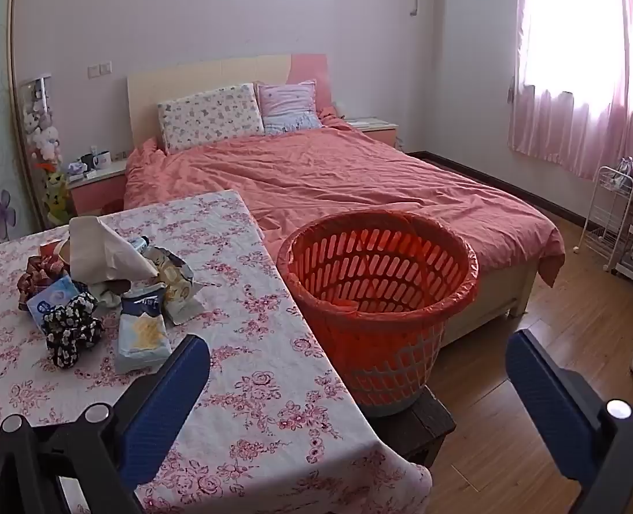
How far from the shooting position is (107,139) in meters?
2.035

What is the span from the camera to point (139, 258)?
382mm

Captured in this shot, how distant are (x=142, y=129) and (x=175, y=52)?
1.852 ft

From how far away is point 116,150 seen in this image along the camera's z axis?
2096 millimetres

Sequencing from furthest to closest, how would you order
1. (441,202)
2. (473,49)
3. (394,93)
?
(394,93), (473,49), (441,202)

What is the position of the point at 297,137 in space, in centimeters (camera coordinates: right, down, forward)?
(-13.0, -73.0, 211.9)

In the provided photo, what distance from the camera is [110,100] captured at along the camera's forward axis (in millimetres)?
1927

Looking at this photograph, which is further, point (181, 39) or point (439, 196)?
point (181, 39)

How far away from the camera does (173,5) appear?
5.907 feet

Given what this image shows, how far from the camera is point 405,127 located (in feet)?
10.082

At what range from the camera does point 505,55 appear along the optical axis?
2.127m

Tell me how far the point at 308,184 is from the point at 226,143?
87.7 cm

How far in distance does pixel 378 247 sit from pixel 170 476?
0.492 metres

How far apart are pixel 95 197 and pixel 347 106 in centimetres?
202.3

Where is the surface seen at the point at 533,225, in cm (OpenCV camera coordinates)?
(75.3, -10.4, 107.7)

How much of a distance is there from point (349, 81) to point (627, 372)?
2.714 m

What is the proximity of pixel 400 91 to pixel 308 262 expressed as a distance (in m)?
2.843

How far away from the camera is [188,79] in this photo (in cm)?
203.6

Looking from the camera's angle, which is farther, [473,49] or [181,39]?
[473,49]

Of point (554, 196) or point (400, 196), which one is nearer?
point (400, 196)

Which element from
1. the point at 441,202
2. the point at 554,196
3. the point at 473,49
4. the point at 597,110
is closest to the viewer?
the point at 441,202

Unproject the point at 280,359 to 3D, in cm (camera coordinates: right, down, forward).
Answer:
(-3.3, 9.3, 31.5)

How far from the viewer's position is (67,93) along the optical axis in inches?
69.14
